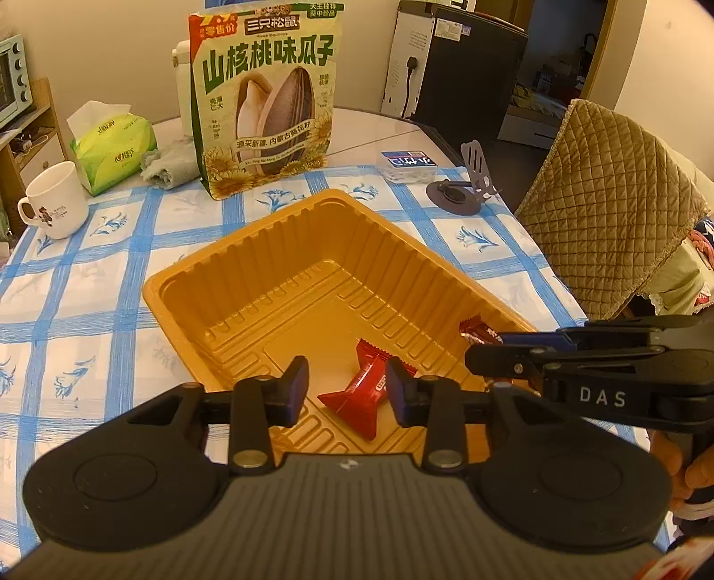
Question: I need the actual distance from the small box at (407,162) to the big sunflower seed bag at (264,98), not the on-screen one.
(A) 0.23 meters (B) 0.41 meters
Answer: A

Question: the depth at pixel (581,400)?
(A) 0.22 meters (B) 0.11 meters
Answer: B

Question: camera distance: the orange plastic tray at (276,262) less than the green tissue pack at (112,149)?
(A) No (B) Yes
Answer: B

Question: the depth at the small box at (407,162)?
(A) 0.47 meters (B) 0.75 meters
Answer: A

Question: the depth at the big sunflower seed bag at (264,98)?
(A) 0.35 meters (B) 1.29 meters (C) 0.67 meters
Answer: A

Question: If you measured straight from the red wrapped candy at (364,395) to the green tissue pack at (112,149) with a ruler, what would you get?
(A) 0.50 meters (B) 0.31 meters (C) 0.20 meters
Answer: A

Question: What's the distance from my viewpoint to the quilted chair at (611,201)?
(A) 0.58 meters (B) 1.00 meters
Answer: A

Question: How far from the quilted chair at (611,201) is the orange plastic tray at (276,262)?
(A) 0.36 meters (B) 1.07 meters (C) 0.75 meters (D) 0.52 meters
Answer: C

